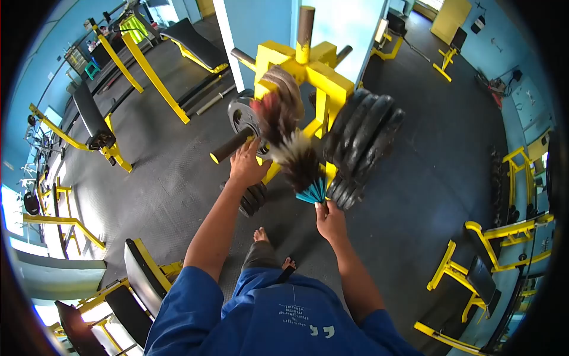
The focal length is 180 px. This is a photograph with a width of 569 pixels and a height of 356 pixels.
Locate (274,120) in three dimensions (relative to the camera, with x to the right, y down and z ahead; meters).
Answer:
(-0.024, -0.142, 0.481)

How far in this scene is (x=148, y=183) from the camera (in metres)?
1.414

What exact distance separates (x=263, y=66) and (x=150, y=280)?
111.3 cm

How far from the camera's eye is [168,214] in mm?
1309

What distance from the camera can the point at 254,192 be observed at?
0.929 m

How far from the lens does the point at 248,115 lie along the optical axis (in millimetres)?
568

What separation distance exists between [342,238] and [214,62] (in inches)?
76.82

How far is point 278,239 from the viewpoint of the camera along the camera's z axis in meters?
1.242

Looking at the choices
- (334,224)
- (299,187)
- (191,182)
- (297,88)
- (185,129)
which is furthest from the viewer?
(185,129)

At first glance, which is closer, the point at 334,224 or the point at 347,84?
the point at 334,224

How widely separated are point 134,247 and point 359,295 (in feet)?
3.301

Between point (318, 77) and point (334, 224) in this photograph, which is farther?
point (318, 77)

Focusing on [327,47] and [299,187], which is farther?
[327,47]

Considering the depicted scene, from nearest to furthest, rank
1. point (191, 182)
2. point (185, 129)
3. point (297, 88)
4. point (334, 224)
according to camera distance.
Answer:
1. point (334, 224)
2. point (297, 88)
3. point (191, 182)
4. point (185, 129)

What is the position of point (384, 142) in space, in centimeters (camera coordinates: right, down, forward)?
(28.3, -8.6, 45.4)

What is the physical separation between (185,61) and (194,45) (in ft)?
1.606

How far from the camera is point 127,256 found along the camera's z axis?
0.655 m

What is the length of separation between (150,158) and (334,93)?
6.040 feet

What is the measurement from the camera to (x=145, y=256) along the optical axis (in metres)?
0.671

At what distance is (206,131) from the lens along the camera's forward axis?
1.605m

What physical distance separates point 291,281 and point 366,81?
2.332m

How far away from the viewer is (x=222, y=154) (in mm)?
550

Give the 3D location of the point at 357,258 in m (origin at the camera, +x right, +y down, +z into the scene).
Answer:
(0.183, 0.211, 0.388)
